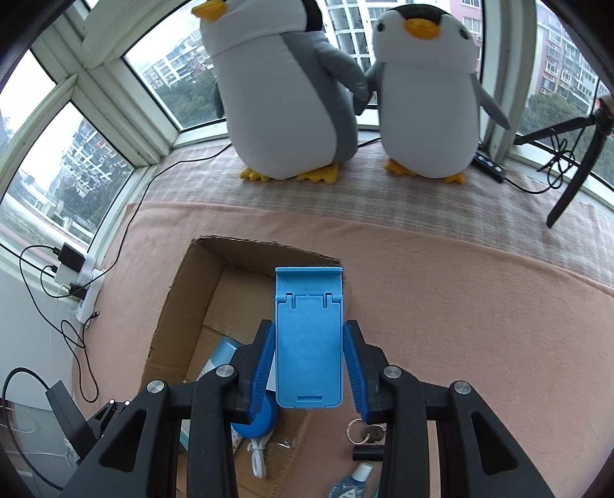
Of the point at x=476, y=311 and the point at x=205, y=155, the one with the larger depth is the point at x=205, y=155.
Of the point at x=504, y=240 and the point at x=148, y=228, the one with the larger depth is the point at x=148, y=228.
Of the point at x=228, y=154 and the point at x=183, y=369, the one with the larger depth is the point at x=228, y=154.
As the crow flies, the point at x=183, y=369 to the point at x=228, y=154 is 368 mm.
